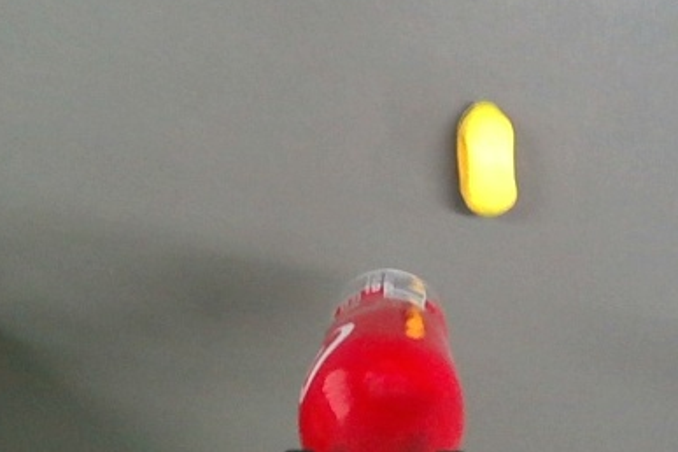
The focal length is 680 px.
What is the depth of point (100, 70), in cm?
51.8
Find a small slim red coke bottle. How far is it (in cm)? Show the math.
Pixel: (382, 410)
Edges: (309, 449), (454, 449)
Size in the image = 454 - 309 = 145 px
True size: about 3.7 cm
Depth = focal length * true size / size in the image = 680 * 3.7 / 145 = 17.4 cm
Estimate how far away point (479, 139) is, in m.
0.501
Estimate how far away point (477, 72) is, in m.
0.533
